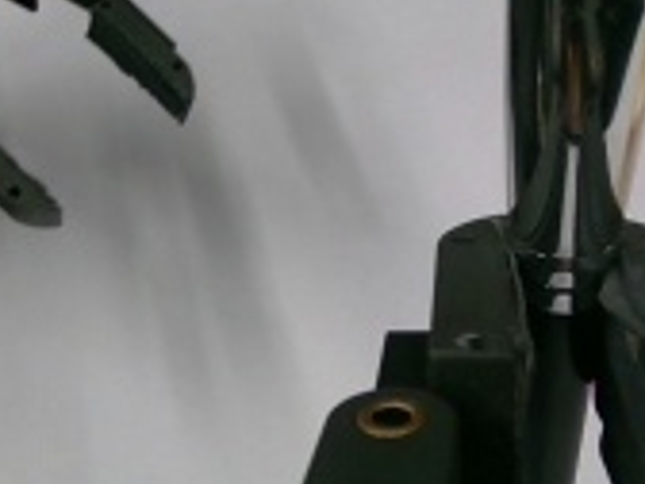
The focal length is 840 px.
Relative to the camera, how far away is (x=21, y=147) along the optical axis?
0.419m

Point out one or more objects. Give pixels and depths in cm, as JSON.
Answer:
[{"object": "brush", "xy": [581, 51], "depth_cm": 7.3}]

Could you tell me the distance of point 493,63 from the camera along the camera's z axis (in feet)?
1.189

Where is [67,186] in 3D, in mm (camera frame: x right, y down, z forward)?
(-110, -25, 394)

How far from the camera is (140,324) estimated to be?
33.5 centimetres

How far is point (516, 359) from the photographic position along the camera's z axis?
0.072 metres

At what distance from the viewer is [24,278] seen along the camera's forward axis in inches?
14.47

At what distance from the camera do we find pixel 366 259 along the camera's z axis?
0.320m

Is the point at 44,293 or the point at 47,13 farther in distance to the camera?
the point at 47,13

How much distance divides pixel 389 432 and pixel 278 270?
0.863 ft

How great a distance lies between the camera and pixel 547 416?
93 mm

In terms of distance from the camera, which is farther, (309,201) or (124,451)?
(309,201)

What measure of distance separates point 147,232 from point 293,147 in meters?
0.069

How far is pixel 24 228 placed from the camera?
1.265 feet

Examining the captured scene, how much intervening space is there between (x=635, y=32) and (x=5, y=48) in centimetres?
45.3

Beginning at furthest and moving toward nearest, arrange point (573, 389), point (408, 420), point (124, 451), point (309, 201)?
point (309, 201), point (124, 451), point (573, 389), point (408, 420)

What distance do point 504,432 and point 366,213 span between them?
26.2 centimetres

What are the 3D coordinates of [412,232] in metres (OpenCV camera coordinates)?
(0.035, -0.004, 0.321)
